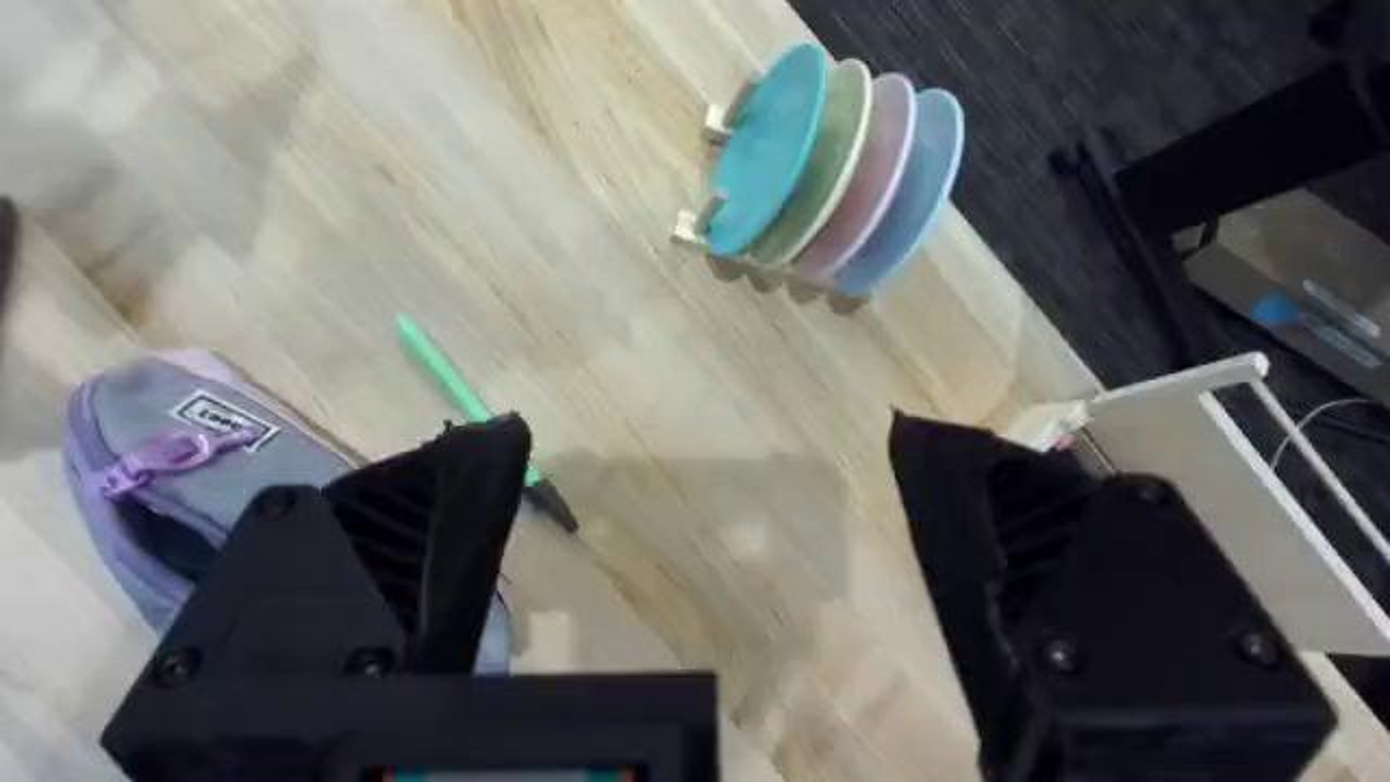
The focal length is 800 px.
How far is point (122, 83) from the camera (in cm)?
40.8
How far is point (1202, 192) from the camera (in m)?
1.352
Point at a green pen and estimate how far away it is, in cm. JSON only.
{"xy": [544, 496], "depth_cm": 42.3}
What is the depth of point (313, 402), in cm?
41.1
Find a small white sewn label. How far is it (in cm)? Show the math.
Position in the image: (205, 411)
Opposite edges: (182, 400), (267, 439)
Apparent size = sqrt((267 - 182)^2 + (439 - 400)^2) = 94 px
True size: about 3.9 cm
Depth = focal length * true size / apparent size = 800 * 3.9 / 94 = 33.2 cm
